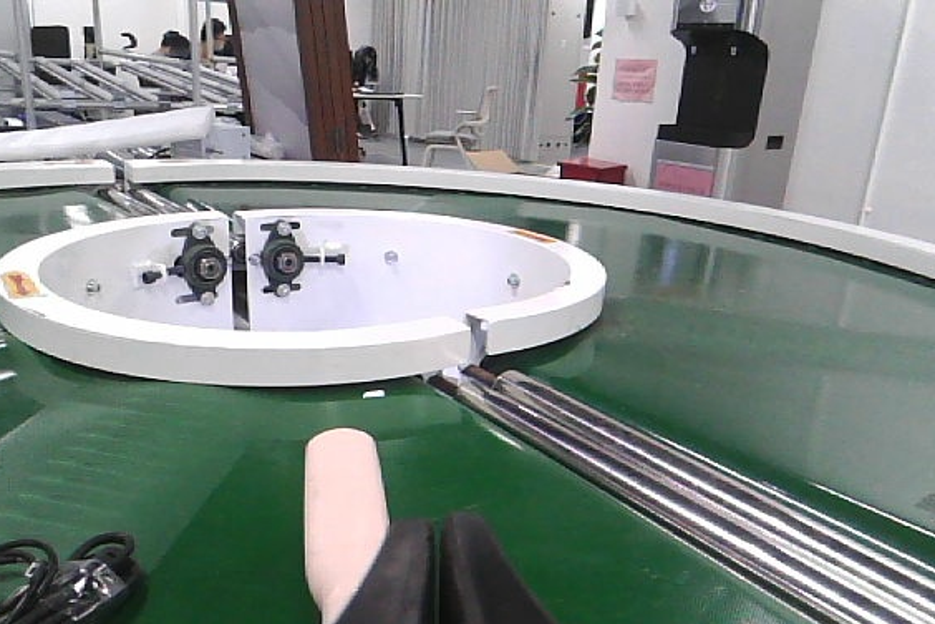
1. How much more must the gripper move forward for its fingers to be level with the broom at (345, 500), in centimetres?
23.0cm
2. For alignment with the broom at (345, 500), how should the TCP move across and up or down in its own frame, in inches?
left: 1.5in; down: 4.7in
